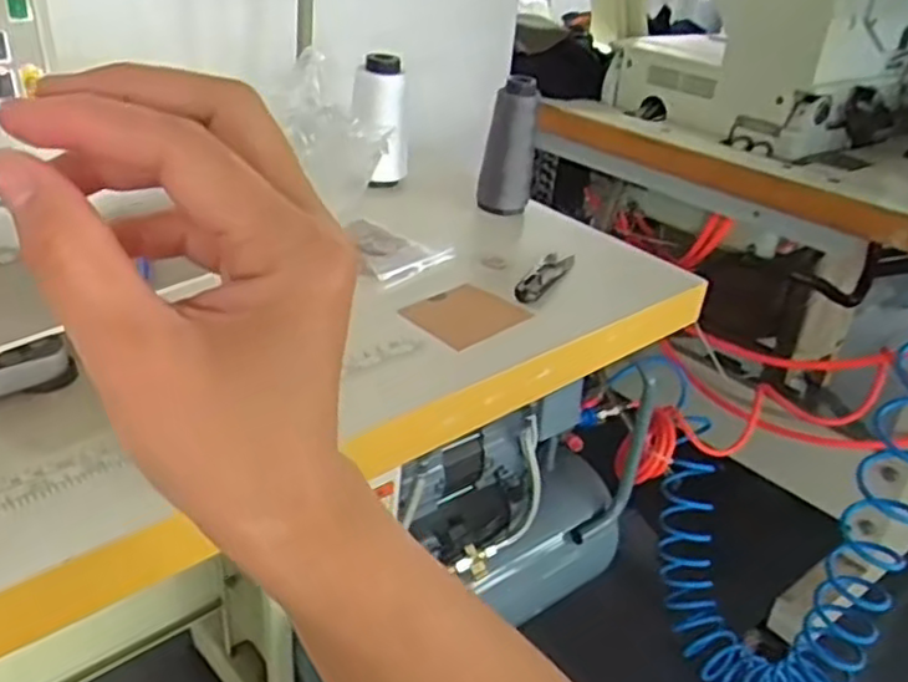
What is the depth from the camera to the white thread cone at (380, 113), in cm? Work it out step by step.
Opposite edges: (376, 51), (381, 187)
Actual span across the line of sight ≈ 11.8 cm
Span in pixels = √((381 - 376)² + (187 - 51)²) = 136 px
Focal length ≈ 830 px
Distance = focal length · actual span / span in pixels = 830 · 11.8 / 136 = 72.0 cm
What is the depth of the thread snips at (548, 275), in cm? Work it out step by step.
Opposite edges: (521, 303), (572, 254)
Actual span across the line of sight ≈ 5.3 cm
Span in pixels = √((572 - 521)² + (303 - 254)²) = 71 px
Distance = focal length · actual span / span in pixels = 830 · 5.3 / 71 = 62.0 cm
